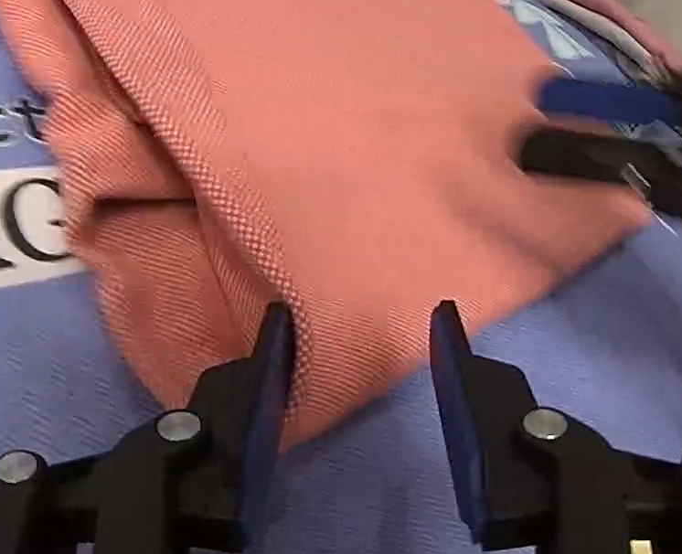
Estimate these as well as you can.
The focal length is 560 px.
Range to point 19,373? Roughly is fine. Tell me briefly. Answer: Somewhere near 11 cm.
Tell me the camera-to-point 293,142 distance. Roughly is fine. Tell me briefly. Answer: I'd say 19 cm.
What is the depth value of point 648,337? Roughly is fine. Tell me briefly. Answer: It's about 27 cm away.
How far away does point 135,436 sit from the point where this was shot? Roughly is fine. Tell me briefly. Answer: Point 135,436 sits about 8 cm away.
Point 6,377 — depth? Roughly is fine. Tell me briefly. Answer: Estimated at 11 cm.
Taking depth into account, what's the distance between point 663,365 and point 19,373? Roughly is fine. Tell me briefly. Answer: 28 cm
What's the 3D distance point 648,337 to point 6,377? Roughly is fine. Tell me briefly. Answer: approx 29 cm
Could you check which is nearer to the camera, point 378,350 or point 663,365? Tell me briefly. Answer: Point 378,350 is nearer.
